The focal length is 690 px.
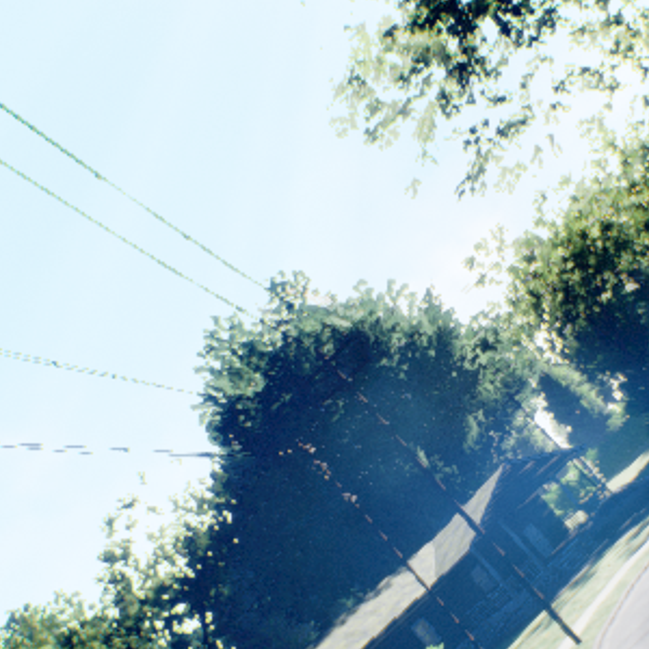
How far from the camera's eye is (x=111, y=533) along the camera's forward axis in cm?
4462

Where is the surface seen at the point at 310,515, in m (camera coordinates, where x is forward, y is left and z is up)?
(51.88, 0.88, -14.76)

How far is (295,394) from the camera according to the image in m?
55.6

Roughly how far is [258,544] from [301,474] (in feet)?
20.7

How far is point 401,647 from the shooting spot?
33.7 m

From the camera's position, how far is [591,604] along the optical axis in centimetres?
2116

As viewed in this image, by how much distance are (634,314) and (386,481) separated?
90.8 ft

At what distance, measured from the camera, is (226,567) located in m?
53.9

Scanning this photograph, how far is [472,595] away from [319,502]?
17526mm

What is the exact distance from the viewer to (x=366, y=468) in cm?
5226

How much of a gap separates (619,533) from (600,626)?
50.6 feet

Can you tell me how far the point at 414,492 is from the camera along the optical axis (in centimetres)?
5019

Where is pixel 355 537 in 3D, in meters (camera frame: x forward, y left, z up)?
(50.09, -2.43, -16.04)

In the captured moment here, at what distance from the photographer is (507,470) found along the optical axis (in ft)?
120

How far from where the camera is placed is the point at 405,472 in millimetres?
49875

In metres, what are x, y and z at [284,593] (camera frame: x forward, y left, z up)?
(47.69, 2.69, -19.15)
